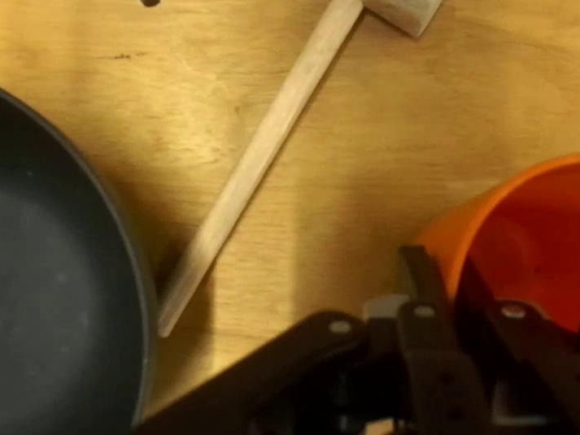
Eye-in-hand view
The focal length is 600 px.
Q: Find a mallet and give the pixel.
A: (x=293, y=97)
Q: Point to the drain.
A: no drain visible
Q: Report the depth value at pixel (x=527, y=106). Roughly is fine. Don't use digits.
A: twenty-three centimetres
